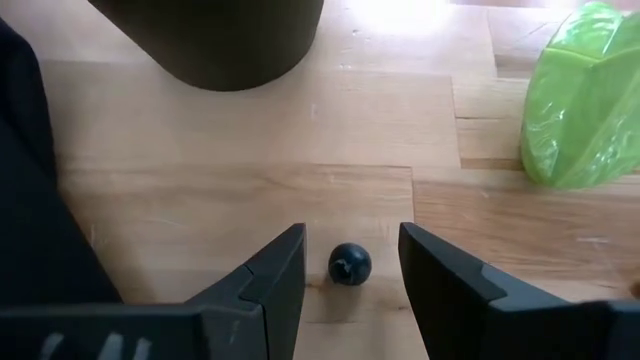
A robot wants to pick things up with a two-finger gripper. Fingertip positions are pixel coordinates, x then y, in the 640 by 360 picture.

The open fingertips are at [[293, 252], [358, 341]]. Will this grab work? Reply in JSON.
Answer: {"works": false, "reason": "slips"}

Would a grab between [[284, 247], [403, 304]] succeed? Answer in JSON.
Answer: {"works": true}

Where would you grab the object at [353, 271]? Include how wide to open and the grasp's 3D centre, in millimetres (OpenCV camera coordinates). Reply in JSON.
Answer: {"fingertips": [[317, 224], [380, 310]], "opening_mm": 38, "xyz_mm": [8, 32, 120]}

